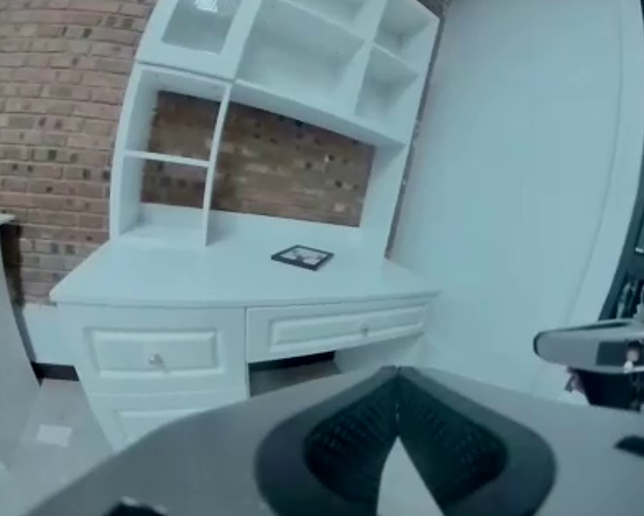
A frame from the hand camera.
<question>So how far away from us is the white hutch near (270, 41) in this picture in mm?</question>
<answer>829</answer>
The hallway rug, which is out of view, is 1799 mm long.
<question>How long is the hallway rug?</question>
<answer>1799 mm</answer>
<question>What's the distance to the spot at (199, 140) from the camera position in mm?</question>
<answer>951</answer>
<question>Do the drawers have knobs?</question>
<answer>Yes, they do</answer>
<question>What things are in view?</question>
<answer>White desk with hutch, picture frame, brick wall, gripper</answer>
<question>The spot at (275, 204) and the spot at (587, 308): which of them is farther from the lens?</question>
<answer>spot at (275, 204)</answer>
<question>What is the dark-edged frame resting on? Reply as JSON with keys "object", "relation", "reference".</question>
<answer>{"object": "dark-edged frame", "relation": "on", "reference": "white desk"}</answer>
